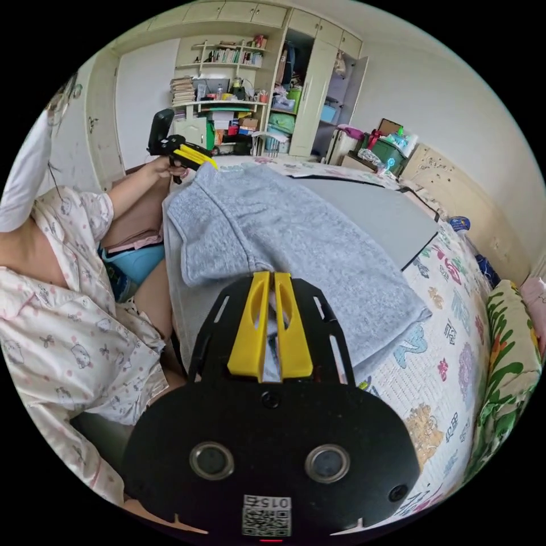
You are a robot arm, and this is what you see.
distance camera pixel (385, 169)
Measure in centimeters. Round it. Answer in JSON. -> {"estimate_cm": 181}
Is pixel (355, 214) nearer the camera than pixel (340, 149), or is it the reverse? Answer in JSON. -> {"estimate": "pixel (355, 214)"}
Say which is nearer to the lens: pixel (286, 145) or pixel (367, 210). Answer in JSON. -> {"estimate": "pixel (367, 210)"}
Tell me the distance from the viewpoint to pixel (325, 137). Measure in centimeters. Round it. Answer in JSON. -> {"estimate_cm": 289}
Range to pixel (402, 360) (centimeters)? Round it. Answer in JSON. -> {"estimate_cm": 30}
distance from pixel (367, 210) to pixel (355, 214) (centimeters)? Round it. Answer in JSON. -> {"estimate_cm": 13}
